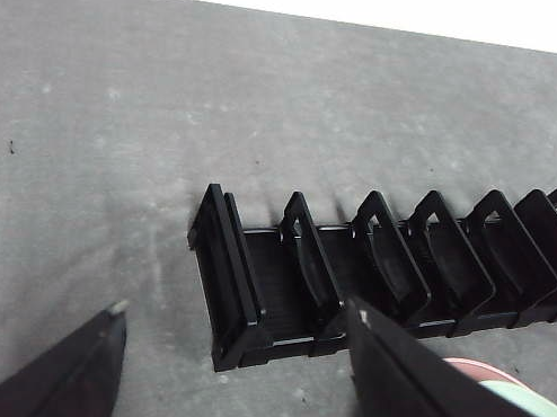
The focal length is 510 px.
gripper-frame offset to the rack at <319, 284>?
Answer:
0.063 m to the right; 0.134 m down; 0.242 m forward
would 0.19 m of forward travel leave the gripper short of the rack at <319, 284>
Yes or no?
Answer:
yes
